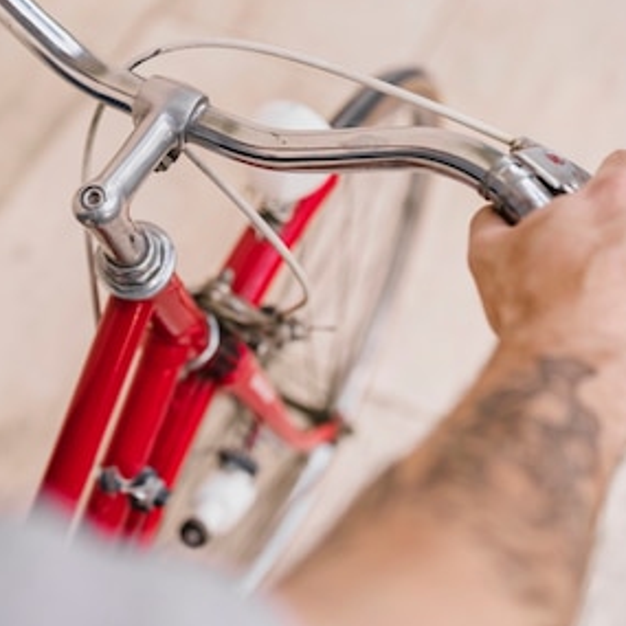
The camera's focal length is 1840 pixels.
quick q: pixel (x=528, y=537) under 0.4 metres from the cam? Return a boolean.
False
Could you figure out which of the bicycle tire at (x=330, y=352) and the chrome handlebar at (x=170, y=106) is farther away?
Comparing the chrome handlebar at (x=170, y=106) and the bicycle tire at (x=330, y=352), the more distant object is the bicycle tire.
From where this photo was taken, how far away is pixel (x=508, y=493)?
The photo places pixel (x=508, y=493) at a depth of 0.81 metres.
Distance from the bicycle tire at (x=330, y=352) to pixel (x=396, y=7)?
The distance separating pixel (x=396, y=7) and the bicycle tire at (x=330, y=352) is roughly 0.54 metres.
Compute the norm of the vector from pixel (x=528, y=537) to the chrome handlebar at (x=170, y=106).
The distance from pixel (x=528, y=537) to the chrome handlebar at (x=170, y=106) is 0.32 metres.
